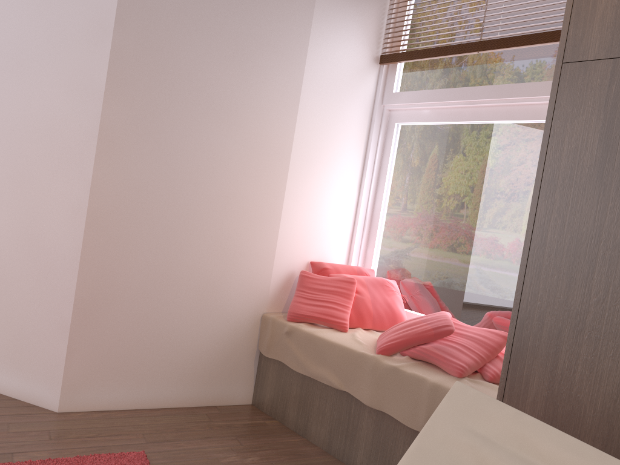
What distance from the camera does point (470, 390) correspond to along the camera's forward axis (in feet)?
4.36

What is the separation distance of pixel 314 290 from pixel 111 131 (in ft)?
4.36

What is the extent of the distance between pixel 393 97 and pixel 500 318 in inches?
57.8

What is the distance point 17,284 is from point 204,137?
1166 mm

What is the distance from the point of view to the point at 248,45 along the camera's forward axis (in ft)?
9.19

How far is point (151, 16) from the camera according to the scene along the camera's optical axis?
2.55m

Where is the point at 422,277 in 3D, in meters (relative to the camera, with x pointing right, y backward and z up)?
(0.66, -3.14, -0.26)

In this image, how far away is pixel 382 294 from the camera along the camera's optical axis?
10.1ft

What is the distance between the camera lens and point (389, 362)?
237 cm

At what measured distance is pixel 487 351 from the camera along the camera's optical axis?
2359 mm

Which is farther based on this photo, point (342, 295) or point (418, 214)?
point (418, 214)

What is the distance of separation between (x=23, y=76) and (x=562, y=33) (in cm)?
242

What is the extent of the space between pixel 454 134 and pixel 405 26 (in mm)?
732

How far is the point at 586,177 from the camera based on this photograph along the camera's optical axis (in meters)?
1.83

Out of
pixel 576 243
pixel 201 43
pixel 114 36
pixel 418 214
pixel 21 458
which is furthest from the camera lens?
pixel 418 214

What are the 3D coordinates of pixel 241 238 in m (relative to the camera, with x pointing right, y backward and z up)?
(-0.37, -2.90, -0.03)

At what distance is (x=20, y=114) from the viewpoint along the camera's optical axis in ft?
8.65

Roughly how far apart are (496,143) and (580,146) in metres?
1.04

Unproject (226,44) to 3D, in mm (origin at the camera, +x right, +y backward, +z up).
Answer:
(-425, -2744, 961)

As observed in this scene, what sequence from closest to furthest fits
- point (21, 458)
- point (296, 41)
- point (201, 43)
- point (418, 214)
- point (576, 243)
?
point (576, 243) → point (21, 458) → point (201, 43) → point (296, 41) → point (418, 214)

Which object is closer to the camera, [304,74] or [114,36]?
[114,36]

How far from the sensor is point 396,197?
334cm

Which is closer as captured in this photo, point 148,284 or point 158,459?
point 158,459
